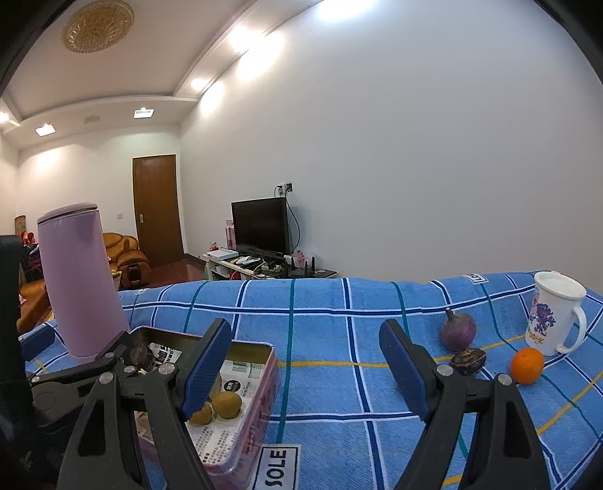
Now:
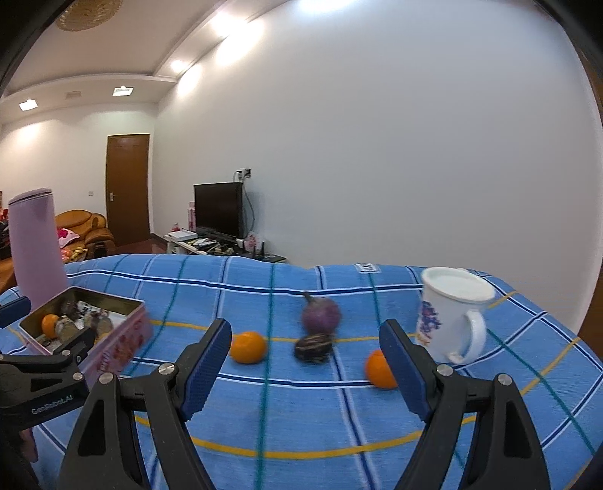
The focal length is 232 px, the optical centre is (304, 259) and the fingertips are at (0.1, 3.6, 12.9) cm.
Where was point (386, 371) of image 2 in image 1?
[532, 368]
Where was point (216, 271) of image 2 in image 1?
[338, 297]
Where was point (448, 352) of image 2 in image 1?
[556, 345]
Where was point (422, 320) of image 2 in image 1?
[537, 321]
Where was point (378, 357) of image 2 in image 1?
[523, 357]
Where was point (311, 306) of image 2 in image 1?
[453, 322]
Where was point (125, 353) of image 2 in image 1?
[265, 416]
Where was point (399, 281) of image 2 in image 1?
[504, 288]
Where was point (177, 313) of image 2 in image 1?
[303, 350]
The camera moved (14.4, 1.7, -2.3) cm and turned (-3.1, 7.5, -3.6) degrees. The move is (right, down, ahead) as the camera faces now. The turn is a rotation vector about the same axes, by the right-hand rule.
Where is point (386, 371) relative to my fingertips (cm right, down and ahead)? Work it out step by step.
Match in image 1: (532, 368)
Lens distortion: too large to triangulate
Depth ≈ 19.8 cm
Right of the camera ≈ 7.9 cm
Down from the camera ≈ 10.9 cm
From the fingertips = (right, down, depth) − fingertips = (7.9, 10.9, 19.8) − (0.1, 3.6, 12.9) = (7.8, 7.3, 6.9) cm
Would closing now pinch that exact spot? no
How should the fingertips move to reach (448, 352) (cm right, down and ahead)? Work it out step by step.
Match in image 1: (556, 345)
Lens distortion: too large to triangulate
Depth ≈ 22.4 cm
Right of the camera ≈ 17.4 cm
Down from the camera ≈ 11.2 cm
From the fingertips = (right, down, depth) − fingertips = (17.4, 11.2, 22.4) − (0.1, 3.6, 12.9) = (17.3, 7.6, 9.5) cm
Would closing now pinch that exact spot? no
